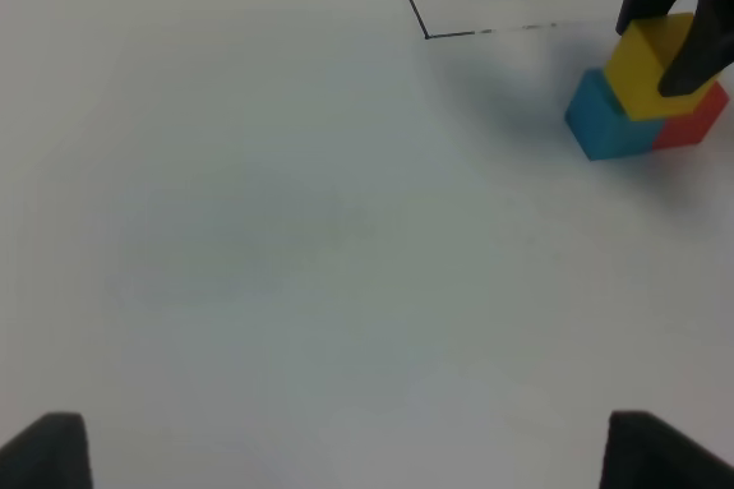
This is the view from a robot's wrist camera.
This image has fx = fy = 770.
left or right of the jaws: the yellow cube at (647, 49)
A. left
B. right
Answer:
B
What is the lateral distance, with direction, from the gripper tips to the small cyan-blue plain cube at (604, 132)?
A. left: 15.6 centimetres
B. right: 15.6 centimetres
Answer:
B
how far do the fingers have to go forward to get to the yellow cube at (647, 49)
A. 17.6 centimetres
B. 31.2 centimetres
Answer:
B
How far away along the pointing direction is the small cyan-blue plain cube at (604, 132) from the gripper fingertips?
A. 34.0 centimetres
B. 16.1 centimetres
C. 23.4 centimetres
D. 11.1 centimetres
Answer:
A
